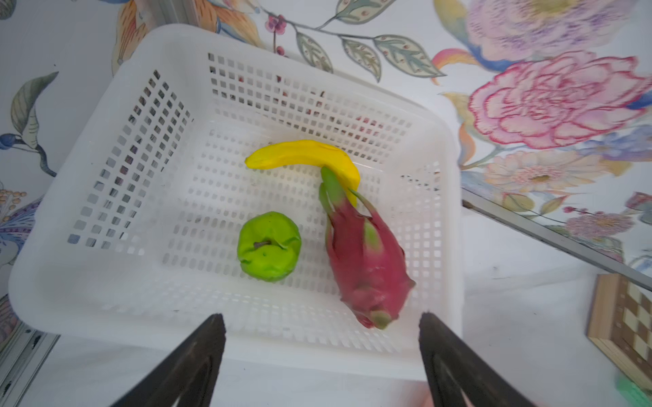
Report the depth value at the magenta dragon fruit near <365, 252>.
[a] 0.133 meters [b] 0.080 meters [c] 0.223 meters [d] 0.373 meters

c

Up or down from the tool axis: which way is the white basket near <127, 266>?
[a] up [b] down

b

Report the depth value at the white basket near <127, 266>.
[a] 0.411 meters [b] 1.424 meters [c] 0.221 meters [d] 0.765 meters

c

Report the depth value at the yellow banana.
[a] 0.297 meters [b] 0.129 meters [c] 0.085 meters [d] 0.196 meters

a

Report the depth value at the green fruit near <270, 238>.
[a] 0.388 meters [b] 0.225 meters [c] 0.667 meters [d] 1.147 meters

b

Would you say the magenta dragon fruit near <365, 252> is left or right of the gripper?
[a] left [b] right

b

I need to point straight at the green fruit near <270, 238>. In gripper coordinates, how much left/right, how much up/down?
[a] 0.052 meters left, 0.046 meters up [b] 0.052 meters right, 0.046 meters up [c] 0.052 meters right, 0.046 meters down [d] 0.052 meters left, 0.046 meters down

d

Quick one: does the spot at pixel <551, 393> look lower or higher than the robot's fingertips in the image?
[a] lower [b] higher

a

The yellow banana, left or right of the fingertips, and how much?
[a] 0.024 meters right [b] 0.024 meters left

b

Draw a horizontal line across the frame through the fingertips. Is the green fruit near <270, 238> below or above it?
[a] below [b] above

b

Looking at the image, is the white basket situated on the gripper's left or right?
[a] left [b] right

a

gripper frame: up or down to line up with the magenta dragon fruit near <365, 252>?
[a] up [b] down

b

